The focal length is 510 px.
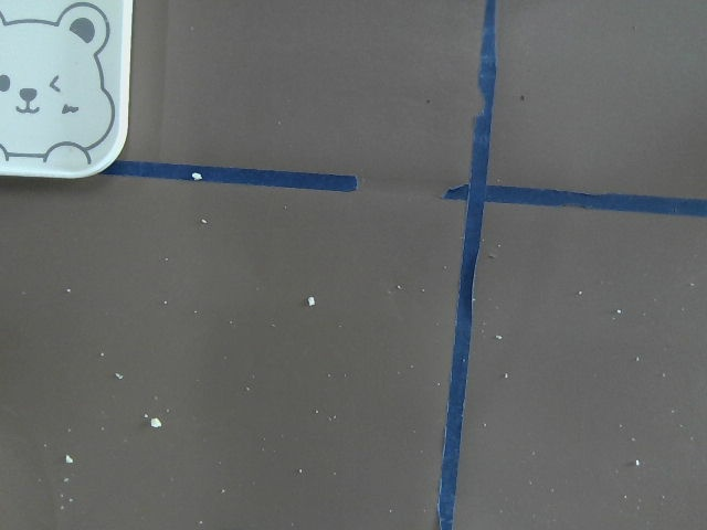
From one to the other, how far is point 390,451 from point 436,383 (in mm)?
51

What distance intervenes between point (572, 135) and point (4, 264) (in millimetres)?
367

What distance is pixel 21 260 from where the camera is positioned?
33.4cm

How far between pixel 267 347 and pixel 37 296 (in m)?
0.16

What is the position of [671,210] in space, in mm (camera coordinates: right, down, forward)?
(183, -31, 295)

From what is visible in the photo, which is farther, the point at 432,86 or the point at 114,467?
the point at 114,467

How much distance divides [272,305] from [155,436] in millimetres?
116

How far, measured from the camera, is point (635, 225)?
11.68 inches

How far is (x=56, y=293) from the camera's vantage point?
1.091 feet

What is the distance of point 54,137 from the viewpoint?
1.069 feet

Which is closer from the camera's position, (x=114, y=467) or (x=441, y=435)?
(x=441, y=435)

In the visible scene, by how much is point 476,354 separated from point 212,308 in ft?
0.55

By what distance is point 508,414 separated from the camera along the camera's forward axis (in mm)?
307

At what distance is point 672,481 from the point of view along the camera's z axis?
11.80 inches

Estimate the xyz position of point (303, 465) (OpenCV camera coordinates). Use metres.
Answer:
(-0.032, 0.127, 0.320)

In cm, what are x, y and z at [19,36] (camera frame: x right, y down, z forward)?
(-21.5, -14.5, 32.6)

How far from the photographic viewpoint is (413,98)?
306 mm

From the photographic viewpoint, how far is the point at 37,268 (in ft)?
1.09

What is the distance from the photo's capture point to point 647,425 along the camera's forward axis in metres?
0.30

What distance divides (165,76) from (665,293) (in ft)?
1.08
